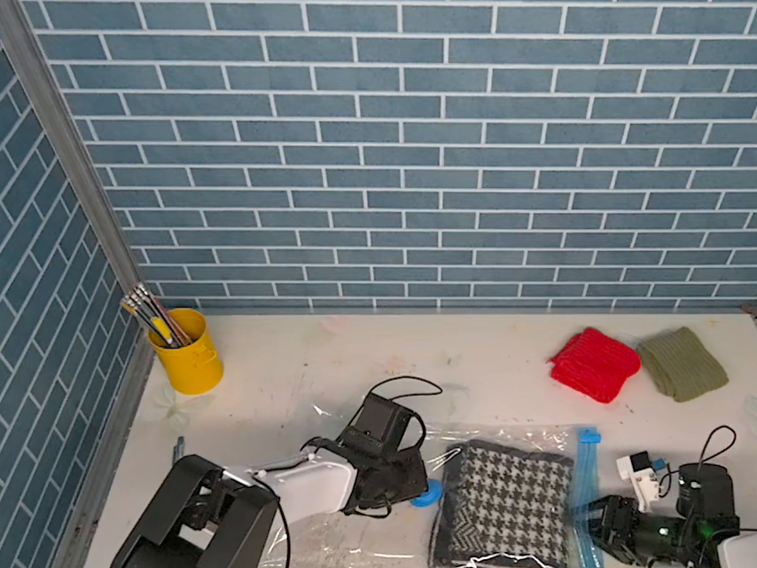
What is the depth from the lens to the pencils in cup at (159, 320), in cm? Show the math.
Real span ≈ 11.6 cm
Edge pixels: (132, 292), (186, 347)
Span in pixels = √((186 − 132)² + (347 − 292)²) = 77 px
Focal length ≈ 650 px
Depth = focal length × real span / span in pixels = 650 × 11.6 / 77 = 97.9 cm
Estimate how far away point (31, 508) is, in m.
0.911
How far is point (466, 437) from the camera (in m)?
1.028
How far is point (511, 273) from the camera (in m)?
1.199
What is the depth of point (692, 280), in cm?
122.0
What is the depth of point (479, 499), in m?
0.944
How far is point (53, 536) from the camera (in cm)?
96.5
